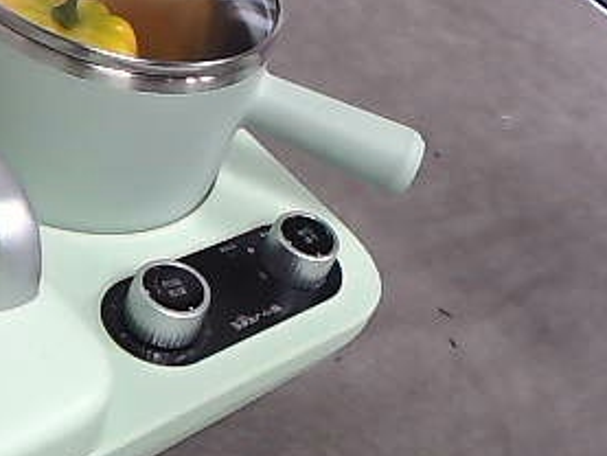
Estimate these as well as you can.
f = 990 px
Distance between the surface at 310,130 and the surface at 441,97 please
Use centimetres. 31.8 centimetres
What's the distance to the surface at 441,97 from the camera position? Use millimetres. 759 millimetres
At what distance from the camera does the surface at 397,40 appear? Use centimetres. 79.7 centimetres
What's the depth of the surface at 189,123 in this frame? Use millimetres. 408 millimetres
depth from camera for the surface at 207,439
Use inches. 17.5 inches
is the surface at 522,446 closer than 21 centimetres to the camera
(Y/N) N
